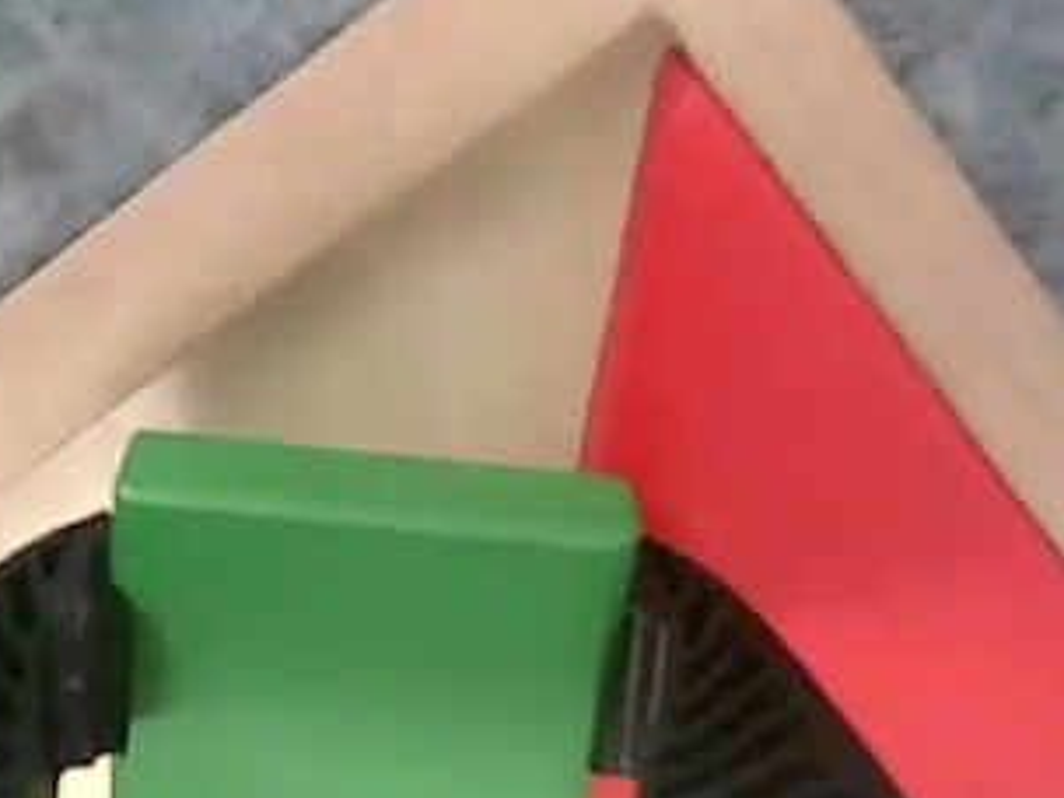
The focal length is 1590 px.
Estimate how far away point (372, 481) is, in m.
0.116
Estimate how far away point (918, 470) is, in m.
0.124
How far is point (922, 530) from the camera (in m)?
0.127
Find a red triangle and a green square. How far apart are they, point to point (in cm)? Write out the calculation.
Red triangle: at (785, 446), depth: about 12.4 cm
Green square: at (376, 631), depth: about 11.6 cm
Offset across the image: about 3.5 cm
Depth offset = 12.4 - 11.6 = 0.8 cm
Total distance = sqrt(offset across the image^2 + depth offset^2) = sqrt(3.5^2 + 0.8^2) = 3.6 cm
